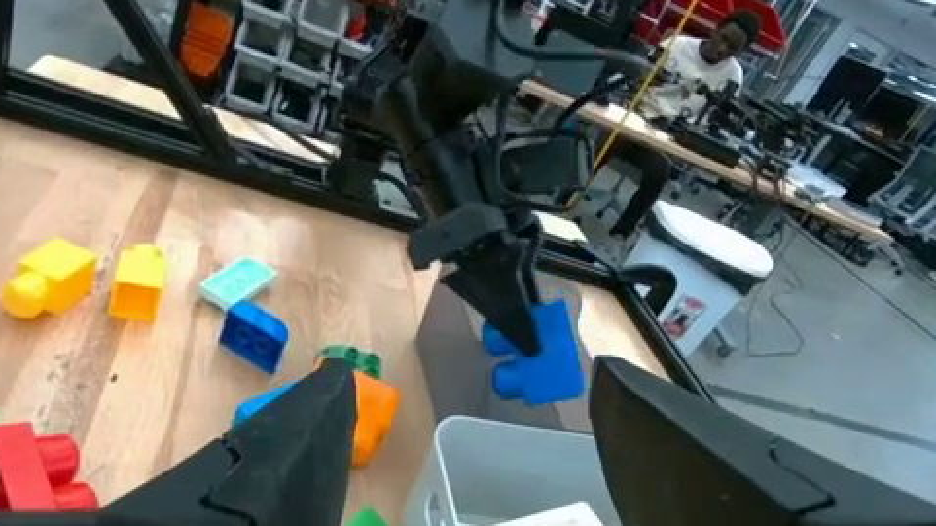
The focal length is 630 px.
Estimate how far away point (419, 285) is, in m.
0.628
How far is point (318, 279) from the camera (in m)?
0.568
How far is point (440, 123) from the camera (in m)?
0.413
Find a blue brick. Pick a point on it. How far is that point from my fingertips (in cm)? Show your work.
Where the fingertips would meet: pixel (471, 382), depth: about 10.9 cm
Blue brick: pixel (253, 332), depth: about 44.2 cm
Ahead = object depth - fingertip depth = 44.2 - 10.9 = 33.3 cm
Right of the fingertips: about -12.0 cm
Down from the fingertips: about 2.1 cm
Straight-line distance = sqrt(ahead^2 + right^2 + down^2) = sqrt(33.3^2 + (-12.0)^2 + 2.1^2) = 35.5 cm
